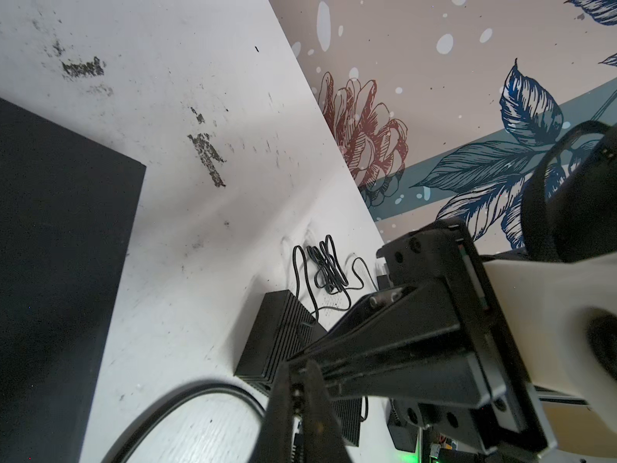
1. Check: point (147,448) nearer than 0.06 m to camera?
no
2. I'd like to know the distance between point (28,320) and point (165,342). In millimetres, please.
72 mm
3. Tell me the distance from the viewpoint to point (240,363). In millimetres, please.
193 mm
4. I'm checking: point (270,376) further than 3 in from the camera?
yes
